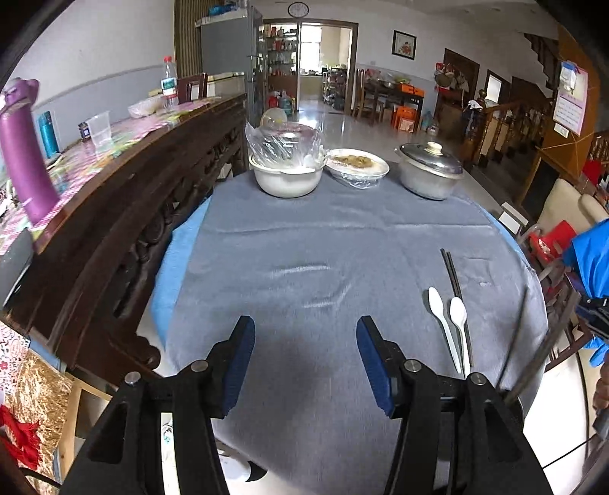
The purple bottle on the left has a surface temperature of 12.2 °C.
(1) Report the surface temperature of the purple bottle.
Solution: The purple bottle's surface temperature is 12.2 °C.
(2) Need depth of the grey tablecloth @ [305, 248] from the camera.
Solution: 0.413 m
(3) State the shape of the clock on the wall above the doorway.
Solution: The clock is round.
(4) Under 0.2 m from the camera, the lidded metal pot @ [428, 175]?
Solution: no
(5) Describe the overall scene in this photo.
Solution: Two black gripper jaws reach over a table covered with a grey cloth in a home interior. Bowls and a lidded pot sit at the far side of the table, with white spoons and dark chopsticks on the right. Behind it are a refrigerator, a doorway to another room, a dining area and a wooden staircase.
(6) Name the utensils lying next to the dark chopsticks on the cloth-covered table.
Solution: Two white spoons lie next to the chopsticks.
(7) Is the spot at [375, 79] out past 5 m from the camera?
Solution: no
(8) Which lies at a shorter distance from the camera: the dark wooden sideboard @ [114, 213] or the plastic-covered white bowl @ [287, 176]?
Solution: the dark wooden sideboard
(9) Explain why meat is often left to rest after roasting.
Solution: Resting lets the juices settle back through the meat, so less runs out when it is cut.
